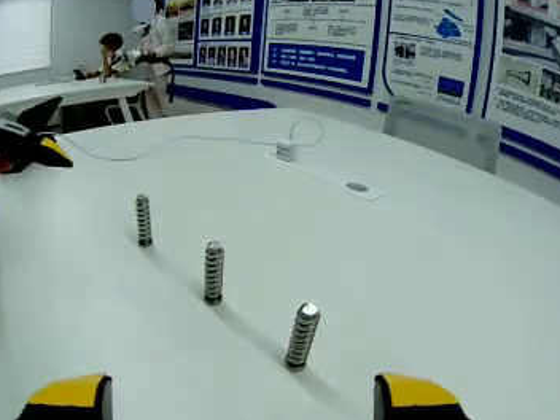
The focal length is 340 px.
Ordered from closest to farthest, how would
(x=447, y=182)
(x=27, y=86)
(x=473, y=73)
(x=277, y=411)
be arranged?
(x=277, y=411)
(x=447, y=182)
(x=473, y=73)
(x=27, y=86)

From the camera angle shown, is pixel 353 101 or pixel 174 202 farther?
pixel 353 101

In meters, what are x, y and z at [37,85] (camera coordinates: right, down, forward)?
(-2.398, -1.303, 2.553)

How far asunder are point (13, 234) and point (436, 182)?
0.798 meters

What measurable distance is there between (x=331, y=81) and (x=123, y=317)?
8.534 ft

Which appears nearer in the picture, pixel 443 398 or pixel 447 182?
pixel 443 398

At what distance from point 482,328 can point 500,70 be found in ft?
6.623

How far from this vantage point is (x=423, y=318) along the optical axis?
29.3 centimetres

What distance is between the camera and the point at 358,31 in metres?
2.207

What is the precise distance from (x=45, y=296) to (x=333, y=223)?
35.9 centimetres

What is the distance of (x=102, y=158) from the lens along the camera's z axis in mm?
594

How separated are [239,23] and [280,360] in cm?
345.8

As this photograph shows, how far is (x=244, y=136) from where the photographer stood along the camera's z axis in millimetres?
847

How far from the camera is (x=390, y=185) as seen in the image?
0.636 metres

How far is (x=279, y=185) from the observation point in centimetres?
55.5

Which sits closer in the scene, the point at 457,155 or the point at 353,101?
the point at 457,155

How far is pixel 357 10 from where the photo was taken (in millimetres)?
2153

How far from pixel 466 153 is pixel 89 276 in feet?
3.770

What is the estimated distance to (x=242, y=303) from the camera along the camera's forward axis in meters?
0.288

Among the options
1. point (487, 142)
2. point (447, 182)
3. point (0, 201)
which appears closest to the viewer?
point (0, 201)

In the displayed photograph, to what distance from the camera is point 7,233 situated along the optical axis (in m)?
0.320

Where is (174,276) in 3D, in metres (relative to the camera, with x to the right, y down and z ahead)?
(-0.102, 0.064, 0.308)

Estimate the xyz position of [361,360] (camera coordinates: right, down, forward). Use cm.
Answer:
(6.7, 11.8, 24.2)
